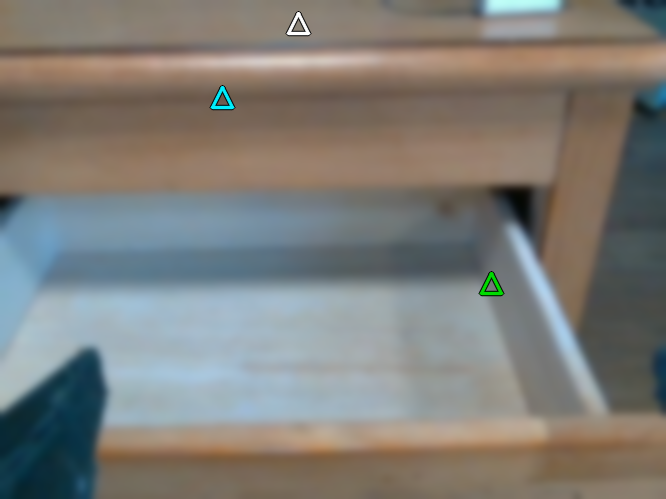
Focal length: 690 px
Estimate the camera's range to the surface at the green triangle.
Around 492 millimetres.
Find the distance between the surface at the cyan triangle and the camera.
Around 368 millimetres.
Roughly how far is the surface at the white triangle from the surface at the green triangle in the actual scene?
My estimate is 227 millimetres.
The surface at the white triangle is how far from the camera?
395 millimetres.
